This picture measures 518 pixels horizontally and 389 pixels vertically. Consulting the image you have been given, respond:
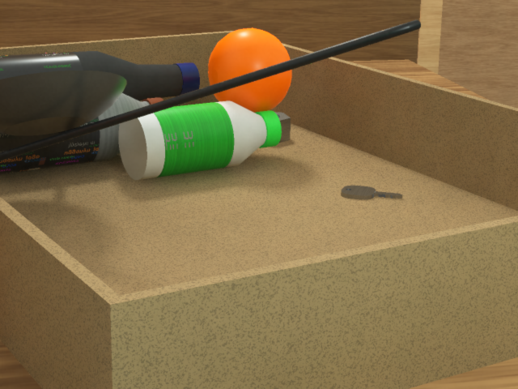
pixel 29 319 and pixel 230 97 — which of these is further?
pixel 230 97

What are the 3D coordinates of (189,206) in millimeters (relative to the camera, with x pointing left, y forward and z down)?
(50, 780, 8)

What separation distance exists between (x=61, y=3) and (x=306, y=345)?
88.8 centimetres

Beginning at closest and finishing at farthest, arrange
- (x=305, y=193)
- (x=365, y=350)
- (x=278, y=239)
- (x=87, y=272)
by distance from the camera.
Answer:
(x=87, y=272)
(x=365, y=350)
(x=278, y=239)
(x=305, y=193)

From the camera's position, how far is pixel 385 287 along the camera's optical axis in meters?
0.50

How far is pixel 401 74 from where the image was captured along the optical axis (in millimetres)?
1294

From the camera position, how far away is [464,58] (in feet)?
14.11

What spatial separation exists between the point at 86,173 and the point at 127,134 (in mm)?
49

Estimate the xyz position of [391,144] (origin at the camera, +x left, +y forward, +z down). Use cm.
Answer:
(-11.0, 90.1, -4.2)

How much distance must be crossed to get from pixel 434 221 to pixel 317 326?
294 mm

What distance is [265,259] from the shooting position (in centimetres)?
67.8

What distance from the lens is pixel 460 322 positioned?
0.53 meters

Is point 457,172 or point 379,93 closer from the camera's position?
point 457,172

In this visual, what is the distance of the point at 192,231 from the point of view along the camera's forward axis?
2.386 ft

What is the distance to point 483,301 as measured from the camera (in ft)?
1.75

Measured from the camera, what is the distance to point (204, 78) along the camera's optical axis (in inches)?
43.25

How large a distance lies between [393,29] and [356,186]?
210 millimetres
